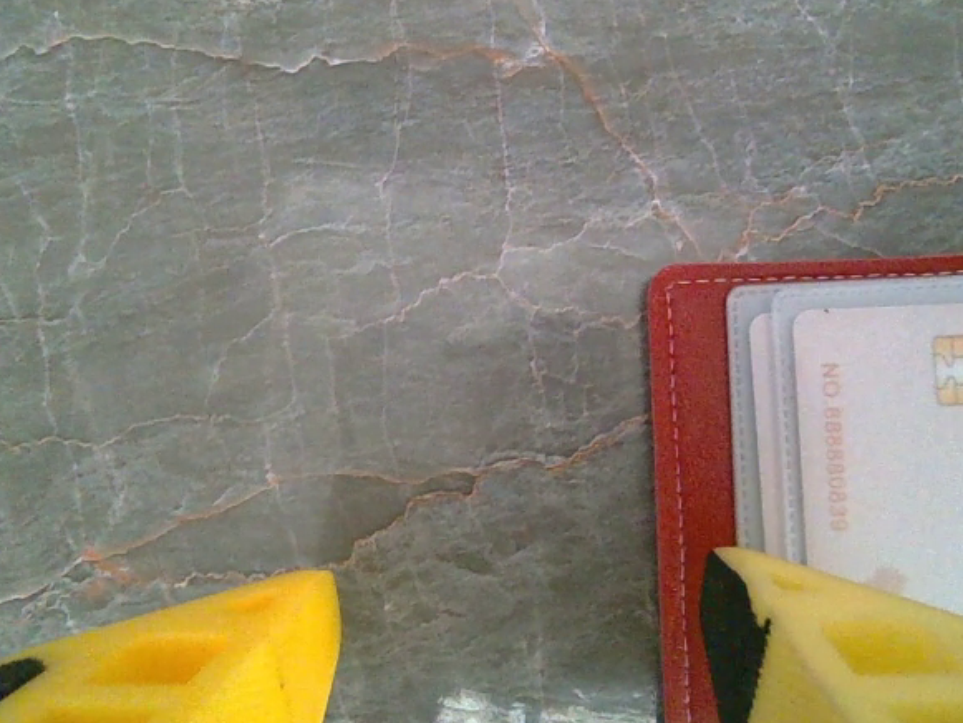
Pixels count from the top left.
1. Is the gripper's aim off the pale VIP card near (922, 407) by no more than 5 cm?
no
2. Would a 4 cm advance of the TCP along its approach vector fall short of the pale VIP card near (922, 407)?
no
